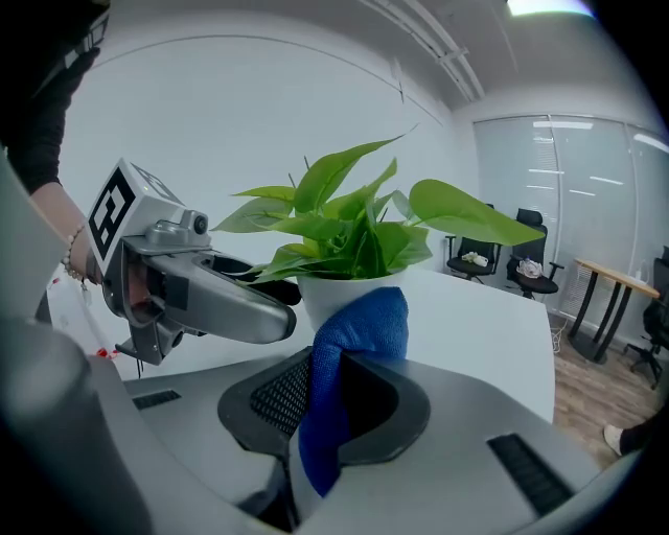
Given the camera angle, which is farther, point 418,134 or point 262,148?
point 418,134

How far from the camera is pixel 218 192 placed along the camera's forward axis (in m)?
0.560

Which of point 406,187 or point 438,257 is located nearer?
point 406,187

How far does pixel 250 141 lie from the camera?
1.841ft

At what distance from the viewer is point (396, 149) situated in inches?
39.50

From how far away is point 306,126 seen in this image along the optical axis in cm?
66.3

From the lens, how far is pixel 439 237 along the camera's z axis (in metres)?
1.609

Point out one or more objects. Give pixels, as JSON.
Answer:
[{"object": "folded blue cloth", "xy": [360, 335]}]

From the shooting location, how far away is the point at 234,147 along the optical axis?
1.759 feet

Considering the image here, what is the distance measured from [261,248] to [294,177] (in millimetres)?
389

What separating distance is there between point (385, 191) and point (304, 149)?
62.1cm

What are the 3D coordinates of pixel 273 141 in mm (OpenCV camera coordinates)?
(-292, -614, 611)

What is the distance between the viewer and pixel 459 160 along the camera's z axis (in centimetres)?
155.1

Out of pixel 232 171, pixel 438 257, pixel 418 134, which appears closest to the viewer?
pixel 232 171

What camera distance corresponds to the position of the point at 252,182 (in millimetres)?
623

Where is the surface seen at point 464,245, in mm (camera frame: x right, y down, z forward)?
(1668, -309, 1675)

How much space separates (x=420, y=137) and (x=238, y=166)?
154.8 centimetres

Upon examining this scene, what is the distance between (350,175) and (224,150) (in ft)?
2.246
